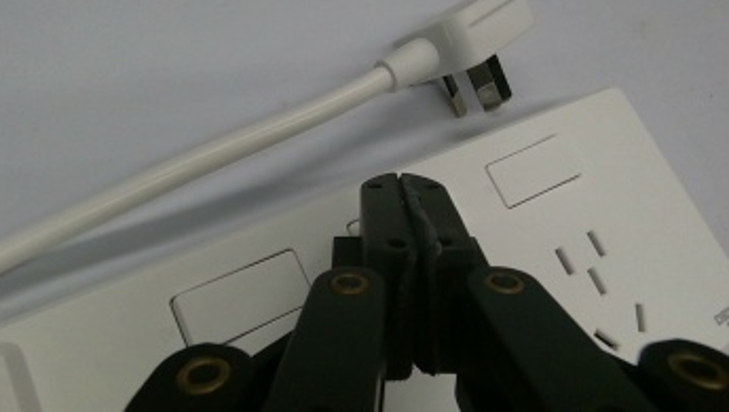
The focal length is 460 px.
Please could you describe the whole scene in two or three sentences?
A white power strip with slotted socket holes and rectangular panels lies on a plain, pale surface. Behind it is a white plug with metal prongs, attached to a thick white cable. A black jointed gripper with its jaws together reaches in from the bottom of the view.
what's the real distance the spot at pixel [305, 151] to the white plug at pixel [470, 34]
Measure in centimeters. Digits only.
6.0
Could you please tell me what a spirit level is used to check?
Whether a surface is level
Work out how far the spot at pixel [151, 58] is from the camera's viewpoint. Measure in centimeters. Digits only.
14.4
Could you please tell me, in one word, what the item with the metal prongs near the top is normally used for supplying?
Electricity
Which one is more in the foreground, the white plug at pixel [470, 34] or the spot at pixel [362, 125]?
white plug at pixel [470, 34]
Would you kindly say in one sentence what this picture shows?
A black gripper is held over a white power strip, with a white plug and its cable lying behind it.
